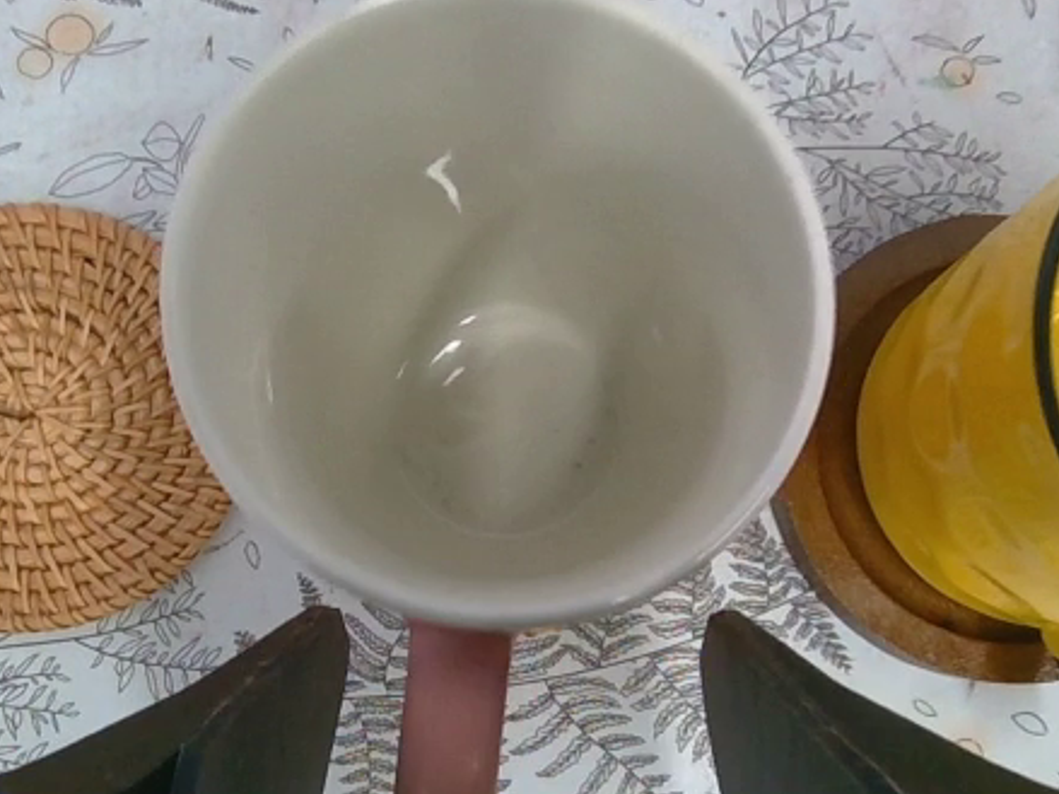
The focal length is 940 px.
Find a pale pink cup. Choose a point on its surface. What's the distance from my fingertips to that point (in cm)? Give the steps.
Where the fingertips would meet: at (520, 633), depth ≈ 14.9 cm
Pale pink cup: at (493, 189), depth ≈ 14.4 cm
Ahead = object depth - fingertip depth = 14.4 - 14.9 = -0.5 cm
Right of the fingertips ≈ -0.4 cm
Down from the fingertips ≈ -6.9 cm
Total distance = √(ahead² + right² + down²) = √((-0.5)² + (-0.4)² + (-6.9)²) = 6.9 cm
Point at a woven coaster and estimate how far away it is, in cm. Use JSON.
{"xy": [15, 476], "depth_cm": 21.2}
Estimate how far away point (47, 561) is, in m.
0.21
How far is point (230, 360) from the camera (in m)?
0.12
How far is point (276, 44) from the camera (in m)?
0.23
